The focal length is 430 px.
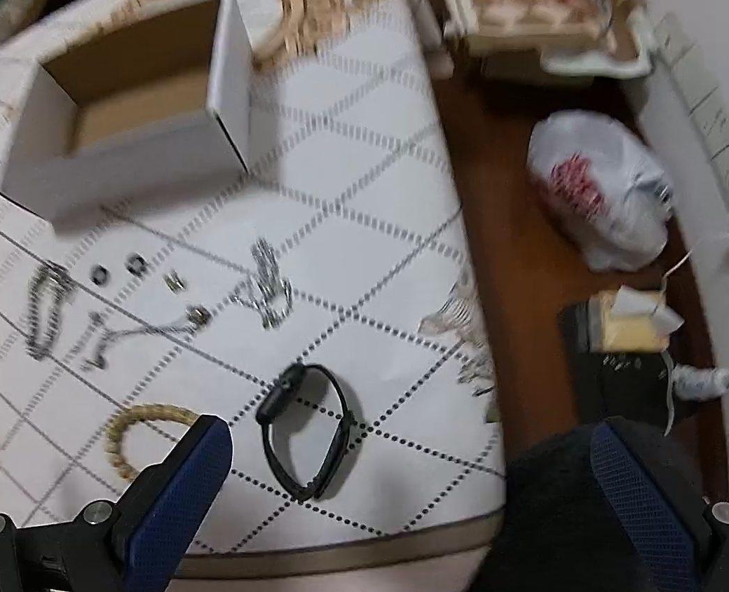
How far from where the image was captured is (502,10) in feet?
1.913

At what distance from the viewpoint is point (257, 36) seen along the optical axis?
306 mm

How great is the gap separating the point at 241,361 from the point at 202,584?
15.3 centimetres

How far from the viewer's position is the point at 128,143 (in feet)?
0.702

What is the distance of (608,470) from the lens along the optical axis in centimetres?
9.1

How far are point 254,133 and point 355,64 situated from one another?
0.092 m

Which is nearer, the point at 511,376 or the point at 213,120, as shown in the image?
the point at 213,120

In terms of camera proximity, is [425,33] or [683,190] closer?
[425,33]

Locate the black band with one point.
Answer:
(308, 431)

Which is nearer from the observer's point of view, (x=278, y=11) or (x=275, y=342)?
(x=275, y=342)

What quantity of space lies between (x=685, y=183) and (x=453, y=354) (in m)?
0.651

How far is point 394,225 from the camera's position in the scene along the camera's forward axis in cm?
26.4

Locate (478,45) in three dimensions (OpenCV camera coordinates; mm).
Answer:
(173, -403, 593)

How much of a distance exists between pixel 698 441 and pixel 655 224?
0.421 metres

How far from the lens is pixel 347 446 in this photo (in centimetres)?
23.1

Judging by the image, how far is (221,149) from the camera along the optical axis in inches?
9.59

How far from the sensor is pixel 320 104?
0.286m

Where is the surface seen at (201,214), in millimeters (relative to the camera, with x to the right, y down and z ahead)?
(-110, -54, 272)
